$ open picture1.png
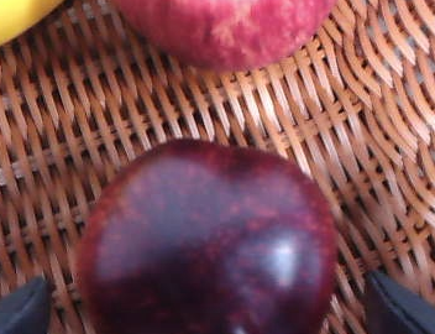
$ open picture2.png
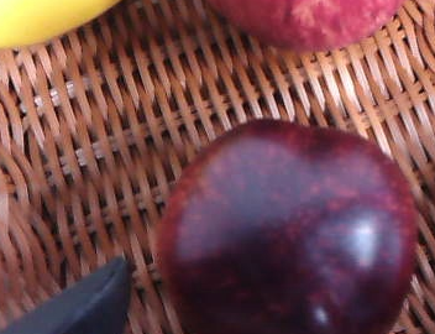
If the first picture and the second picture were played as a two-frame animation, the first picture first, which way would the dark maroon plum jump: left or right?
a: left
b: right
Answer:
b: right
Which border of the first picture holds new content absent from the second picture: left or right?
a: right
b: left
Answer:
a: right
